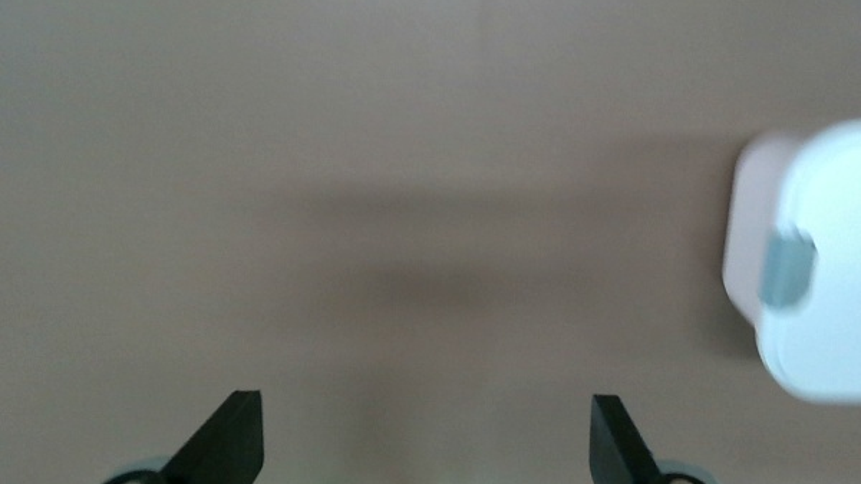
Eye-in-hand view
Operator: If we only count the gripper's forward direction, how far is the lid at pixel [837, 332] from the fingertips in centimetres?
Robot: 28.3 centimeters ahead.
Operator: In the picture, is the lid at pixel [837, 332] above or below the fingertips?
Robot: The lid at pixel [837, 332] appears above the fingertips in the picture.
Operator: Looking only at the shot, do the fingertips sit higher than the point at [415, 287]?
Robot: No.
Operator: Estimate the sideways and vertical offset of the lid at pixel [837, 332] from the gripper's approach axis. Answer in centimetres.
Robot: Move 31.6 centimeters to the right and 7.5 centimeters down.
